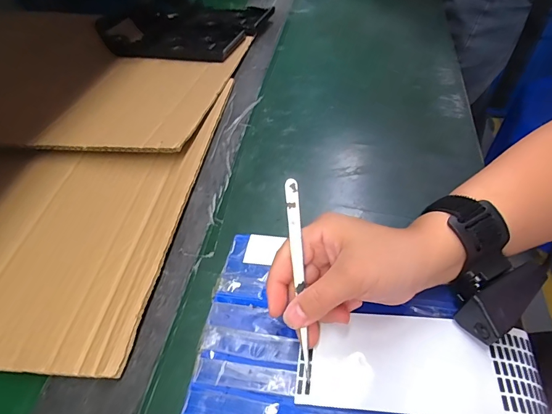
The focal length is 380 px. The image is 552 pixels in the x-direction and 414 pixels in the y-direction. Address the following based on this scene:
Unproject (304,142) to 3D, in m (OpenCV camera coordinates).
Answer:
(0.032, -0.072, 0.430)

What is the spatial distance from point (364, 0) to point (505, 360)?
66.4cm

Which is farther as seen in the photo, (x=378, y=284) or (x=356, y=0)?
(x=356, y=0)

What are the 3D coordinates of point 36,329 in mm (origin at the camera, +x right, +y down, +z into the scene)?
(-185, 95, 312)

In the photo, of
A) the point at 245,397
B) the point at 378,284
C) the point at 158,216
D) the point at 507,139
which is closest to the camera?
the point at 378,284

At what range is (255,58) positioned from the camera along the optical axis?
0.57 m

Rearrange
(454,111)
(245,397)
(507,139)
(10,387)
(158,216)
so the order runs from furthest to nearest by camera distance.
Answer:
(507,139), (454,111), (158,216), (10,387), (245,397)

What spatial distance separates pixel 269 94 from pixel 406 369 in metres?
0.37

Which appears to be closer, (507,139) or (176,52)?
(176,52)

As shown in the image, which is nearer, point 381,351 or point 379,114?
point 381,351

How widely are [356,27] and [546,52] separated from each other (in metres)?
1.24

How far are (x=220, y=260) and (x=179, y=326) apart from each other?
0.06 m

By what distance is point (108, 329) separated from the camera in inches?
11.82

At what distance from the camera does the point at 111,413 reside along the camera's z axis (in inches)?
10.58

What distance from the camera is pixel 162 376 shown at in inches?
11.04

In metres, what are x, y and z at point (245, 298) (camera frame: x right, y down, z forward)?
(-0.023, 0.071, 0.302)

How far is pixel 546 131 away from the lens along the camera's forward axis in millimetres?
289

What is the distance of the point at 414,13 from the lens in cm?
68.2

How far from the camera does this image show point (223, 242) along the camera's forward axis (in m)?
0.35

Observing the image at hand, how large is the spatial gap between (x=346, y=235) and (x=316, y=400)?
0.356ft

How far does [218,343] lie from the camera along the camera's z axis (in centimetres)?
28.1

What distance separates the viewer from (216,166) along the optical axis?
1.357ft

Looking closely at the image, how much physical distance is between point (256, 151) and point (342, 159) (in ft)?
0.31
